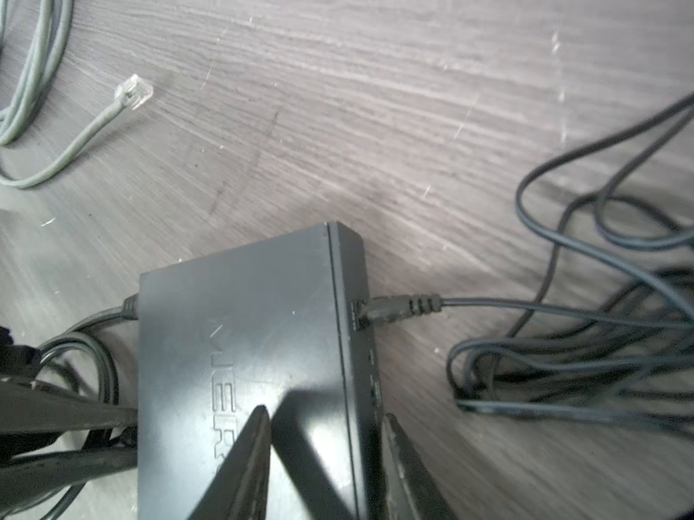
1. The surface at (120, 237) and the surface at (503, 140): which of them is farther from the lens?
surface at (120, 237)
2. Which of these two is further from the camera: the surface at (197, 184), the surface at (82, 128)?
surface at (82, 128)
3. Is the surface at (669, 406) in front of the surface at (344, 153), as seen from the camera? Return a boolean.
True
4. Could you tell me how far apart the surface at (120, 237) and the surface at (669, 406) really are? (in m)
0.256
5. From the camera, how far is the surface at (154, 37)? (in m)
0.194
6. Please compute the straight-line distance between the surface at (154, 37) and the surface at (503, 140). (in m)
0.232
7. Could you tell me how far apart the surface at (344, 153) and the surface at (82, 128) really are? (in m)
0.234
